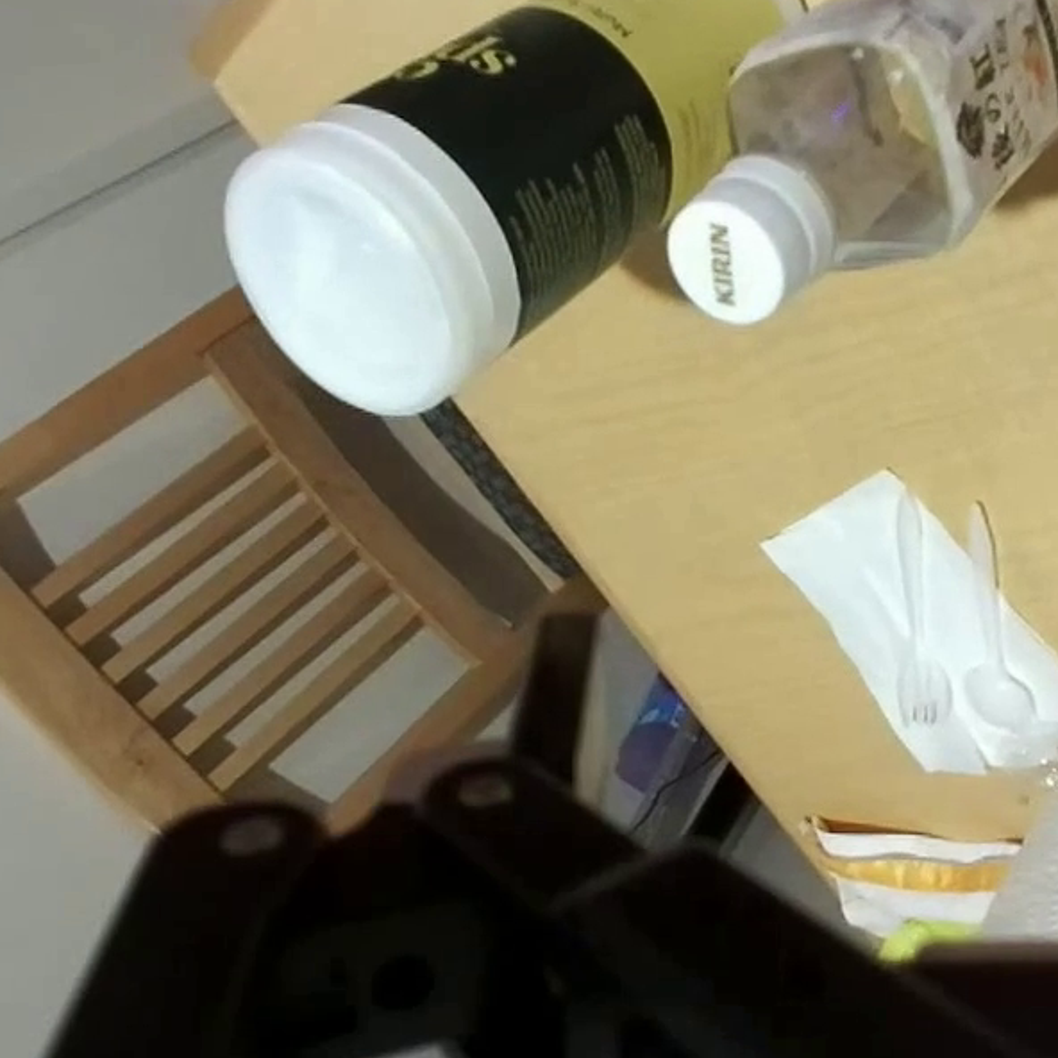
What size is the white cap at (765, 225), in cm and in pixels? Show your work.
Physical size: about 3.6 cm
Endpoints: (685, 290), (816, 185)
Size in the image = sqrt((816 - 685)^2 + (290 - 185)^2) = 168 px
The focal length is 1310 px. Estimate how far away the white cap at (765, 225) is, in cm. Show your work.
Distance = focal length * physical size / size in the image = 1310 * 3.6 / 168 = 28.1 cm
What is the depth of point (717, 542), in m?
0.684
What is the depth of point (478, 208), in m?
0.352
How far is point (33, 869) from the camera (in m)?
1.191
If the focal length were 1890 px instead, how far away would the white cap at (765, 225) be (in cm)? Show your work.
Distance = focal length * physical size / size in the image = 1890 * 3.6 / 168 = 40.5 cm
